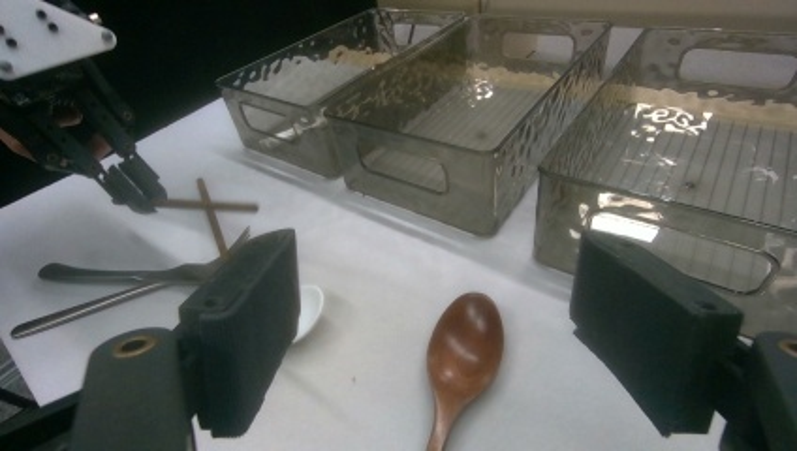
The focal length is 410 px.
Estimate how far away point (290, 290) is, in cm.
8.9
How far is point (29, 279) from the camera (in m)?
0.349
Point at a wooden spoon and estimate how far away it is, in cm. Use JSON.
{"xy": [461, 363], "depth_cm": 22.1}
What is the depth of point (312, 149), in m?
0.378
